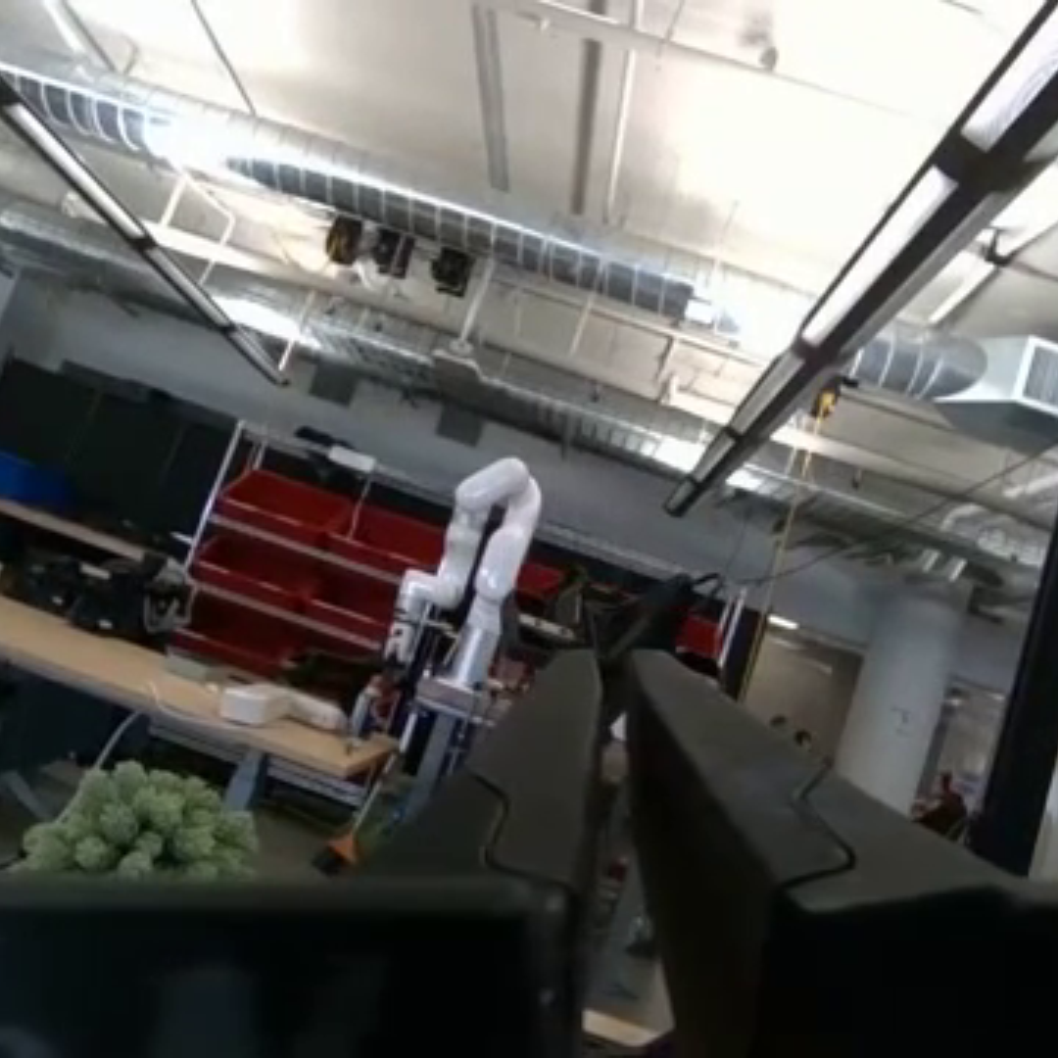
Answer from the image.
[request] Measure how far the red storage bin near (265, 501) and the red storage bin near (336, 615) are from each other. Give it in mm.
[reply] 710
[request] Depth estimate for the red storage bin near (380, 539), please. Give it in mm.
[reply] 4630
